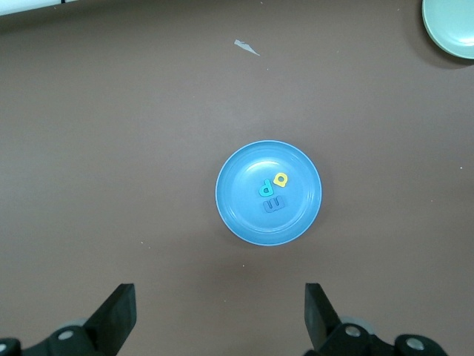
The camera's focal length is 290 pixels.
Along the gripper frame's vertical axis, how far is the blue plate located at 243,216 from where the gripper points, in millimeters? Move the gripper 40 millimeters down.
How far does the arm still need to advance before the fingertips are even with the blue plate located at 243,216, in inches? Still 15.1 inches.
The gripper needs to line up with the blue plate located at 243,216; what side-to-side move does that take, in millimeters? Something like 17 millimeters to the right.
